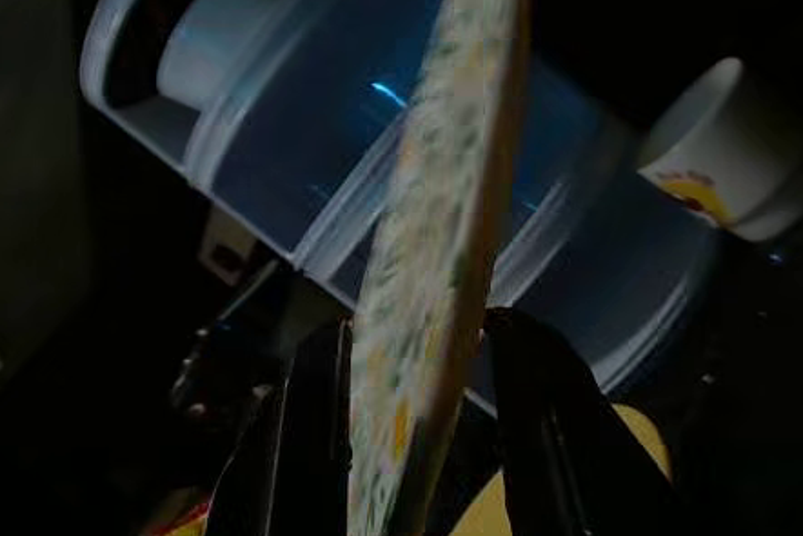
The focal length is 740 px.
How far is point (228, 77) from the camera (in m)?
0.457
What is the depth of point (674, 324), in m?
0.457
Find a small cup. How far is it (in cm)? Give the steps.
Position in the image: (727, 149)
Opposite edges: (689, 207), (788, 109)
Apparent span = √((788 - 689)² + (207 - 109)²) = 139 px
Real span ≈ 8.0 cm
Depth = focal length · real span / apparent span = 740 · 8.0 / 139 = 42.6 cm
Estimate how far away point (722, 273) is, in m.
0.463
